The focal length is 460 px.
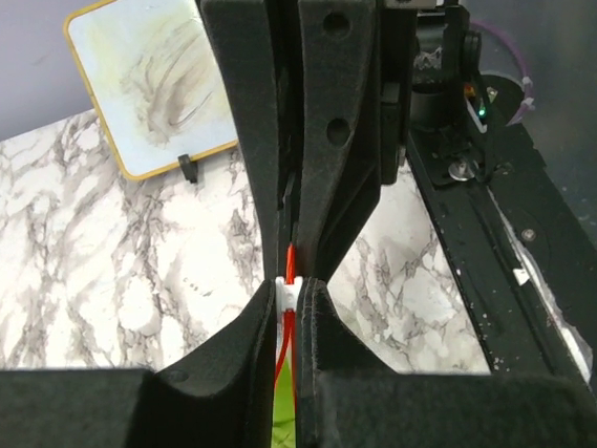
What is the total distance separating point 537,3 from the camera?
0.59 meters

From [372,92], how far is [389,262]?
31.3 cm

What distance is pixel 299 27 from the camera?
0.14 m

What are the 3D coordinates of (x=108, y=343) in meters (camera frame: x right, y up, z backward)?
(-0.204, -0.129, -0.492)

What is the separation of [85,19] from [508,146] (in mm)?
509

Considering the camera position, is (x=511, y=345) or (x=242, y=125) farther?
(x=511, y=345)

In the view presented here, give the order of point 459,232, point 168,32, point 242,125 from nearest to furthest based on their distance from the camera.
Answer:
point 242,125 → point 459,232 → point 168,32

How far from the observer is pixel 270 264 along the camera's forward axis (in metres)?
0.17

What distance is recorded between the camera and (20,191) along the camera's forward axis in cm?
68.3

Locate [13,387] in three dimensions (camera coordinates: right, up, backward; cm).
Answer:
(-2.1, -1.2, -3.3)

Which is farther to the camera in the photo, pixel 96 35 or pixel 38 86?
pixel 38 86

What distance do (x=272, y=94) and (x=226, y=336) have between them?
3.27 inches

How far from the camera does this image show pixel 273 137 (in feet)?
0.51

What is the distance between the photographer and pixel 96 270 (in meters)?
0.55

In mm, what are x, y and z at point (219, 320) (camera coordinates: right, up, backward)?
(-80, -99, -467)

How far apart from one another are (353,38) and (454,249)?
343mm

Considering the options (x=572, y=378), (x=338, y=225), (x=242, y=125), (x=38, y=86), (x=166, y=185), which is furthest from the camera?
(x=38, y=86)

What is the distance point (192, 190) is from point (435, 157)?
0.981ft

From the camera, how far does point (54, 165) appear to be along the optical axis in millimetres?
694

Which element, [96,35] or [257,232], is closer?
[257,232]

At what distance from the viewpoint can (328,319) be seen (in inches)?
4.19

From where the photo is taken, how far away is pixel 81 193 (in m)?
0.64

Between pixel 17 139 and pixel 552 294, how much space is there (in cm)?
80.7
